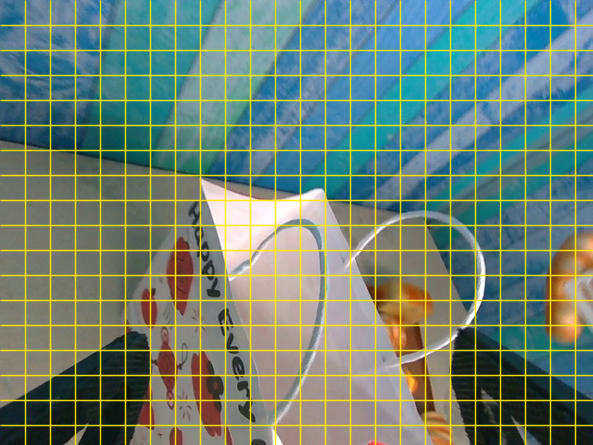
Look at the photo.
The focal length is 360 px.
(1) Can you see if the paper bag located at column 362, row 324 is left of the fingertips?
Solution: Nope.
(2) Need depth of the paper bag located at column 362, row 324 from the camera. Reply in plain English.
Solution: The paper bag located at column 362, row 324 appears at a camera distance of 260 mm.
